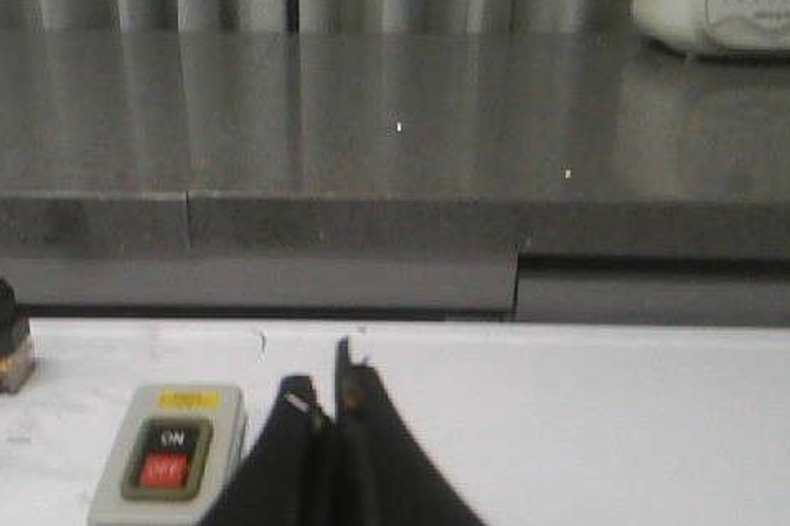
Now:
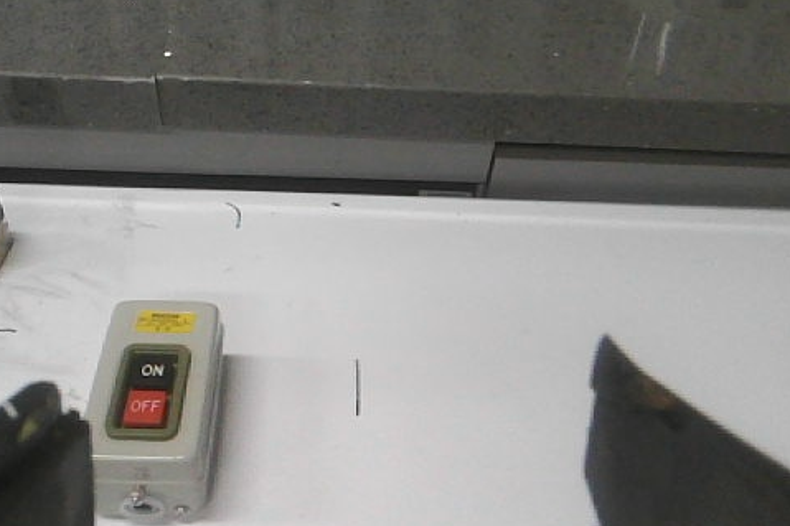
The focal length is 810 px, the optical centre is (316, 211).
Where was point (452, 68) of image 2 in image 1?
[470, 185]
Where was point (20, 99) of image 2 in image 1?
[56, 224]
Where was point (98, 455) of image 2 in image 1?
[110, 518]
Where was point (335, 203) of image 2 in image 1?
[361, 328]
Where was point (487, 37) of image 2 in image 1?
[501, 165]
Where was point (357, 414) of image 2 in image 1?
hidden
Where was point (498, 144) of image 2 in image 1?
[521, 260]
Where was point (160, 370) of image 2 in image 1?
[181, 438]
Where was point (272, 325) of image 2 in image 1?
hidden
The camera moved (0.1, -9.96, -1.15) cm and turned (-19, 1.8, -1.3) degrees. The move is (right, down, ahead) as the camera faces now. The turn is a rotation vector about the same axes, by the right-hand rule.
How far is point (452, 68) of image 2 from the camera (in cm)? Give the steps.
Same point in image 1: (470, 185)
Lens distortion: small
With the camera's turn undone = (470, 185) rotated by (19, -1.8, 1.3) degrees = (457, -93)
Shift in y = -93 - 68 = -161 px
Pixels from centre = -93 - 211 = -304 px
Depth = (focal length × move down - pixels from centre × move ahead) / shift = (810 × (-9.96) - (-304) × (-1.15)) / (-161) = (-8067.6 - 349.6) / (-161) = -8417.2 / (-161) = 52.3 cm
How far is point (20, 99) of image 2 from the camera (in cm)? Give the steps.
Same point in image 1: (56, 224)
Lens distortion: small
With the camera's turn undone = (56, 224) rotated by (19, -1.8, 1.3) degrees = (16, -62)
Shift in y = -62 - 99 = -161 px
Pixels from centre = -62 - 211 = -273 px
Depth = (focal length × move down - pixels from centre × move ahead) / shift = (810 × (-9.96) - (-273) × (-1.15)) / (-161) = (-8067.6 - 313.95) / (-161) = -8381.55 / (-161) = 52.1 cm
